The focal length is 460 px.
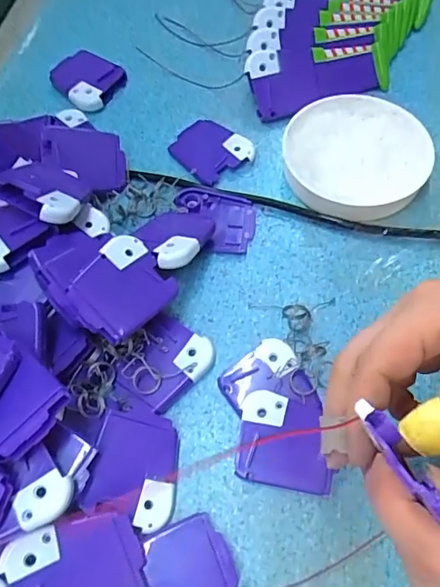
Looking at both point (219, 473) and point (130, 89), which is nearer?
point (219, 473)

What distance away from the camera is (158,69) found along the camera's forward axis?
0.422 meters

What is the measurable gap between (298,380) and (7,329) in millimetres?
177

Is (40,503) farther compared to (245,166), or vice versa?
(245,166)

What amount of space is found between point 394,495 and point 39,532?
17.2 centimetres

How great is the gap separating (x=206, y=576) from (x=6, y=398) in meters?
0.141

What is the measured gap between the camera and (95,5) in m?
0.457

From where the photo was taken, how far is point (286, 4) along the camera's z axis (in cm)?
39.7

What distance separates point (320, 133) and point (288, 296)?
13.3 cm

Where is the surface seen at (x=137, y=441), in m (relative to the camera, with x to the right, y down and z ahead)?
(-0.048, 0.087, 0.267)

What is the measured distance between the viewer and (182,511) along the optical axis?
0.863ft

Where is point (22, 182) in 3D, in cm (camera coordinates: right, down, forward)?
(-12.4, -6.9, 29.0)

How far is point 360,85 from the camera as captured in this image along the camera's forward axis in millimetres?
394

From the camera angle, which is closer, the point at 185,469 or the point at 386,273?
the point at 185,469

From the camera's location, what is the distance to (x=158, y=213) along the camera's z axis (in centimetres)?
34.7

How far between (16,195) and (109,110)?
0.506 ft

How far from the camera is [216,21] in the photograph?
1.449 ft

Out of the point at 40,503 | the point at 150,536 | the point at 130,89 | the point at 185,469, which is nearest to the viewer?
the point at 40,503

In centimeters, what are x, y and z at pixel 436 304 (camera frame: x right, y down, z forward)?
(9.0, 0.4, 18.9)

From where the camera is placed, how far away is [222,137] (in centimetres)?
37.5

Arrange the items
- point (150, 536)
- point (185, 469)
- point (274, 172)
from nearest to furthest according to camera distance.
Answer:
1. point (150, 536)
2. point (185, 469)
3. point (274, 172)

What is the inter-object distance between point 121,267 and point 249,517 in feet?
0.540

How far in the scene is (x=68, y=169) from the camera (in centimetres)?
33.9
